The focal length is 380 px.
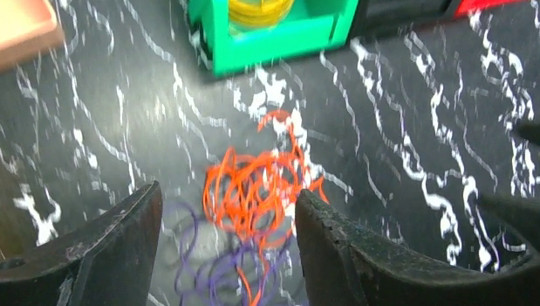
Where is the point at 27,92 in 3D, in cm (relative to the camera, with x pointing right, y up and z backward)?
(-18.4, 4.6, -26.7)

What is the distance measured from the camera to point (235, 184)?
12.75 inches

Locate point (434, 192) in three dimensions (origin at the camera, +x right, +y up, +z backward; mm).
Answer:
(165, -40, -400)

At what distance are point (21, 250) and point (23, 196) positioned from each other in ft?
0.133

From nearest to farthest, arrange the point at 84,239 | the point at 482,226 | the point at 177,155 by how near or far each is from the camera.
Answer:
the point at 84,239 < the point at 177,155 < the point at 482,226

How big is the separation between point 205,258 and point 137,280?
215mm

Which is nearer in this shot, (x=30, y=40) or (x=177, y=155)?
(x=30, y=40)

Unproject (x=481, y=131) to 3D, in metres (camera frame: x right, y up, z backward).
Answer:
(0.224, 0.023, -0.424)

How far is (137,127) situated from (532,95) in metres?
0.433

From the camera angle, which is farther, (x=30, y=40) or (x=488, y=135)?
(x=488, y=135)

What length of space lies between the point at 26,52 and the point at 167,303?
0.732ft

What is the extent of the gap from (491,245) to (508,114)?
0.143 m

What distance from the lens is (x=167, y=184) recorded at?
30.4 centimetres

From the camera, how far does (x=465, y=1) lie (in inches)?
14.28

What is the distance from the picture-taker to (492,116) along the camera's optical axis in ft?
1.410

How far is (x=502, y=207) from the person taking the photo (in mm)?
243

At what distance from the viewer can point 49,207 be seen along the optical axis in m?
0.271

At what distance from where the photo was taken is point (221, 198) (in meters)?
0.319

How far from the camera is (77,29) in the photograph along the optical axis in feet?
0.919

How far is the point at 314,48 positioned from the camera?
320 mm

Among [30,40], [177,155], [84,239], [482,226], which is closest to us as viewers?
[84,239]

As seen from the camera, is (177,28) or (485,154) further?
(485,154)

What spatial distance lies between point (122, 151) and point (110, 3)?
0.391 ft
